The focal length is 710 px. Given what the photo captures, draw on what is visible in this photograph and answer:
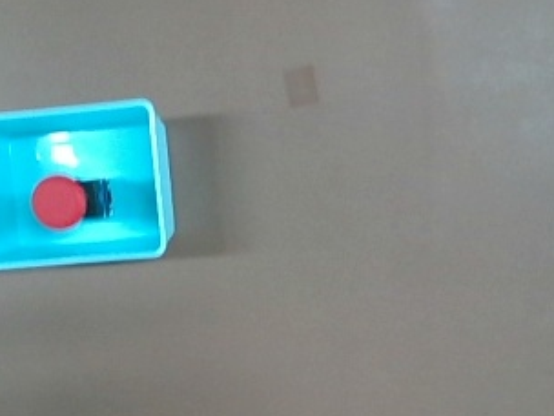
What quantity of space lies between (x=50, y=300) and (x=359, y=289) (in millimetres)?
250

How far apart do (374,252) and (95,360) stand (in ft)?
0.790

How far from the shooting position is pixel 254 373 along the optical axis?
0.561 m

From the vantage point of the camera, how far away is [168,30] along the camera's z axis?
0.554 m

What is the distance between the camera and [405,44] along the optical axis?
0.546 metres

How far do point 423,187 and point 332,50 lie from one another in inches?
4.99

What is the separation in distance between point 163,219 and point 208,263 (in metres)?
0.081

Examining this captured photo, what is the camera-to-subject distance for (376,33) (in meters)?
0.547

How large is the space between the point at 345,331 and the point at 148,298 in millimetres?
159

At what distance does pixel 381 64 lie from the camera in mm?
548

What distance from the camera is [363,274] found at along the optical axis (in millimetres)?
554

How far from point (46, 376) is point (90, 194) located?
0.548 feet

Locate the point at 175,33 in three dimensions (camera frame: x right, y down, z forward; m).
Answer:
(-0.079, -0.135, 0.554)

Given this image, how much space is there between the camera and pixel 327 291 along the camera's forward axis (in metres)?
0.556

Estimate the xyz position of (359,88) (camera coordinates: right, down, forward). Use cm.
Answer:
(6.3, -9.1, 54.9)

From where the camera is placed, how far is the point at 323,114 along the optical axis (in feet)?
1.809

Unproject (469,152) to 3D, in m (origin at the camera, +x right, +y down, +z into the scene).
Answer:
(0.147, -0.042, 0.548)

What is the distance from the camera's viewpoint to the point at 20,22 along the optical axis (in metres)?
0.559
